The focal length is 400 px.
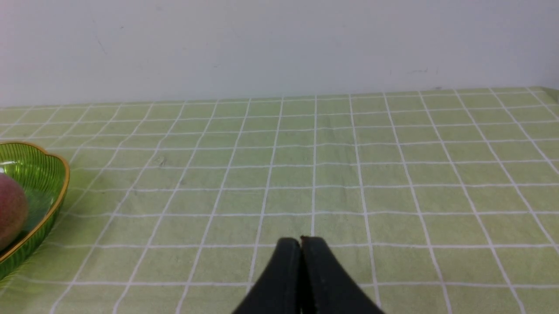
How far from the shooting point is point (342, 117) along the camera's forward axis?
0.510 metres

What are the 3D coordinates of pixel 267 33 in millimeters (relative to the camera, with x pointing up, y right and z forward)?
(169, -27, 513)

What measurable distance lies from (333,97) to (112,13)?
0.308 meters

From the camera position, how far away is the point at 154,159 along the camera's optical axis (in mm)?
453

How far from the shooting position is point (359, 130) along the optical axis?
0.480 metres

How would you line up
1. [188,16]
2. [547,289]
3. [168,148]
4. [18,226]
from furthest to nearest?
[188,16] → [168,148] → [18,226] → [547,289]

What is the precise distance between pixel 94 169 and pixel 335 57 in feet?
1.073

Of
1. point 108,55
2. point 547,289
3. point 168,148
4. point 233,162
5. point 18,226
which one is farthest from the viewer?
point 108,55

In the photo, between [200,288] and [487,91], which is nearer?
[200,288]

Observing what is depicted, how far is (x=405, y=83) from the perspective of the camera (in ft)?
1.805

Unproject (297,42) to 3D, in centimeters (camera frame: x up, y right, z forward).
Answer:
(16.0, 1.2, 51.8)

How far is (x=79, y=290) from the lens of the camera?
0.306 m

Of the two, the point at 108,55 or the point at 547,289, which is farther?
the point at 108,55

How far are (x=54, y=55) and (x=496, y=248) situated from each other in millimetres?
580

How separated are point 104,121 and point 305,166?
0.295 metres

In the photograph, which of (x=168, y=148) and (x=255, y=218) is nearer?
(x=255, y=218)

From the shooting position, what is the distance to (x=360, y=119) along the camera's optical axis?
0.502 metres

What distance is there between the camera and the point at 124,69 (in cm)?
55.4

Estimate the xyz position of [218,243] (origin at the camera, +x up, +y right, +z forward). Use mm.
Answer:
(-68, -59, 339)

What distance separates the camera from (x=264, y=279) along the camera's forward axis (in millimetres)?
90

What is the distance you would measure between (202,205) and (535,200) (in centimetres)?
30.7

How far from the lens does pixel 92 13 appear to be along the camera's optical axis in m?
0.508

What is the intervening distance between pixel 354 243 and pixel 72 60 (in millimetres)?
466
